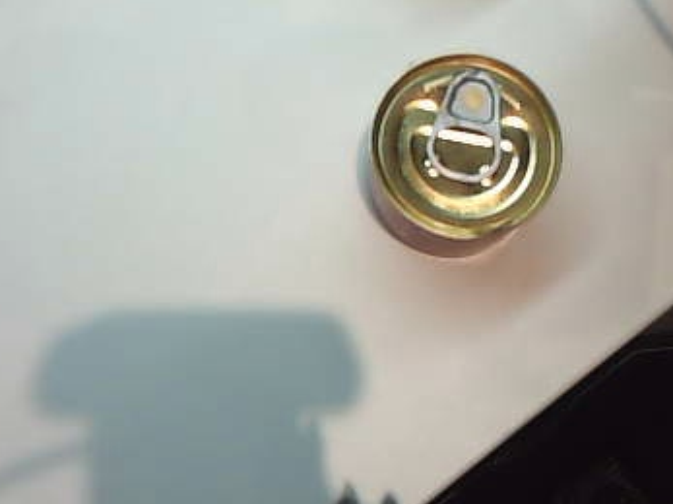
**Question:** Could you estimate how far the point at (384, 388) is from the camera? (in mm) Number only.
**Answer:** 265

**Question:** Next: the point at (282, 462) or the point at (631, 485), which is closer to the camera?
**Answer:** point at (282, 462)

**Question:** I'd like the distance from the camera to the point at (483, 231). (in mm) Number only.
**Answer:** 238

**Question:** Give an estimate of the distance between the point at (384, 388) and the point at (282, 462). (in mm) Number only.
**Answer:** 35

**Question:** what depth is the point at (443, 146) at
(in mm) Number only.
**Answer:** 242

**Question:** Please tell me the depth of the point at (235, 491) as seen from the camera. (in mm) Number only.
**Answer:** 260

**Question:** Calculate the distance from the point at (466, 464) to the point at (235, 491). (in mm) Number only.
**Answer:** 66

